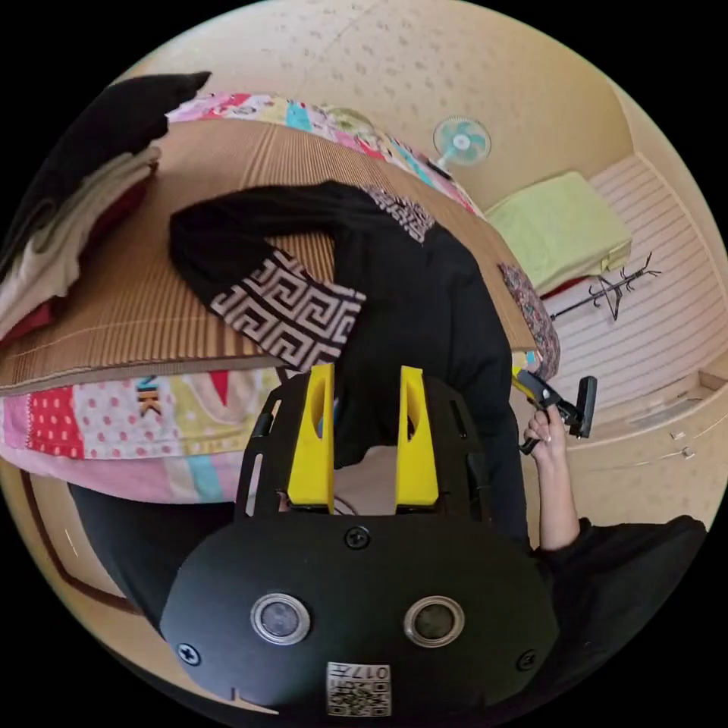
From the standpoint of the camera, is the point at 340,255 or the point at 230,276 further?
the point at 340,255

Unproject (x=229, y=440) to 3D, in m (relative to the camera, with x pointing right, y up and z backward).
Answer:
(-0.114, -0.057, -0.151)

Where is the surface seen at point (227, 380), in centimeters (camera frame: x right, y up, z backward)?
(-11.1, -0.7, -14.9)

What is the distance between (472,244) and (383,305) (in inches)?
23.02

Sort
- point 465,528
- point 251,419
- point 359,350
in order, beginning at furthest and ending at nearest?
point 359,350 > point 251,419 > point 465,528

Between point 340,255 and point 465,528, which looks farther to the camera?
point 340,255

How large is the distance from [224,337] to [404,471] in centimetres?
16.6

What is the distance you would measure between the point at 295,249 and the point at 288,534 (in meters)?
0.27

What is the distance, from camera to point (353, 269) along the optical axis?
0.25 metres

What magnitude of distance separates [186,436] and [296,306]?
0.494 ft

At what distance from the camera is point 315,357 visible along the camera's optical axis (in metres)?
0.19

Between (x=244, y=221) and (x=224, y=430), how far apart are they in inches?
8.75

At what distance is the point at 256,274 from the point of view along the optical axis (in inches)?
7.17

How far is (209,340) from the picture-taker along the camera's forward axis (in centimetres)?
14.4

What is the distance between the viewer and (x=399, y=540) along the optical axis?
4.5 cm

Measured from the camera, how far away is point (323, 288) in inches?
8.55

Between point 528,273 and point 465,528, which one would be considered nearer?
point 465,528

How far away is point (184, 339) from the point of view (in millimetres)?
133

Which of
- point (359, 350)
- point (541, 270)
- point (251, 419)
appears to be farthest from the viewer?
point (541, 270)

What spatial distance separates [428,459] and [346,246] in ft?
0.89

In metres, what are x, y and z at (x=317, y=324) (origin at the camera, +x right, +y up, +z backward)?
(-0.047, 0.046, -0.199)

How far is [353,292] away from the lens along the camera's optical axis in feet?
0.76

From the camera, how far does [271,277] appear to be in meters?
0.19
